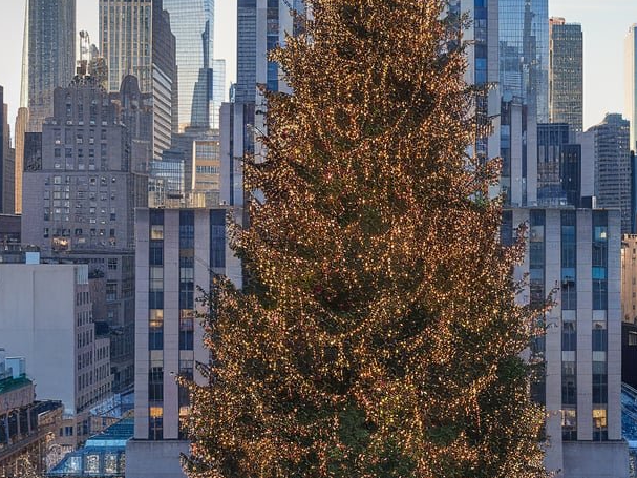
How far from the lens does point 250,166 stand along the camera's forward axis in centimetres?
2963

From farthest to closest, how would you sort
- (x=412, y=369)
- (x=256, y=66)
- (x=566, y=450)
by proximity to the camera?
(x=256, y=66), (x=566, y=450), (x=412, y=369)

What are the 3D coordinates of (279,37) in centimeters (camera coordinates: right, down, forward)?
(-285, -1495, 7438)

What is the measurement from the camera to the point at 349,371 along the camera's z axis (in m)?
28.1

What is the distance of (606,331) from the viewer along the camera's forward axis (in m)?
58.5

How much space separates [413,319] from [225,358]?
588 cm

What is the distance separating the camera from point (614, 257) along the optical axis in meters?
58.7

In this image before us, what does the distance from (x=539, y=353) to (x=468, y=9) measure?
2945 centimetres

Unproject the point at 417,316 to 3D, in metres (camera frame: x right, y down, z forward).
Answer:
(2.84, 2.22, 28.86)

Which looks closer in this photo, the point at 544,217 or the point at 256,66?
the point at 544,217

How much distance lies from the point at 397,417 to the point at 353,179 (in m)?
6.59

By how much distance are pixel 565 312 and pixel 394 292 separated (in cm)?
3341

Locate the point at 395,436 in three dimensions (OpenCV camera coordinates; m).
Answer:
(2.04, 5.20, 26.81)

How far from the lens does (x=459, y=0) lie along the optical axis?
73239mm

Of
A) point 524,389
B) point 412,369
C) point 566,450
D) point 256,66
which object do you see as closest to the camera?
point 412,369

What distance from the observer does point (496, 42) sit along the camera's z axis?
73.2 meters

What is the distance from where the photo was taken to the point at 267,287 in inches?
1207

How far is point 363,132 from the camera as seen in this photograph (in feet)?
93.4

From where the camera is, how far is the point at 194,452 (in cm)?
3129

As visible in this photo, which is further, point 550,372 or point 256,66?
point 256,66

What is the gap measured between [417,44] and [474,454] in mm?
11865

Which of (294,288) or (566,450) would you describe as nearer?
(294,288)

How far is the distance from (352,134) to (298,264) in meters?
3.90
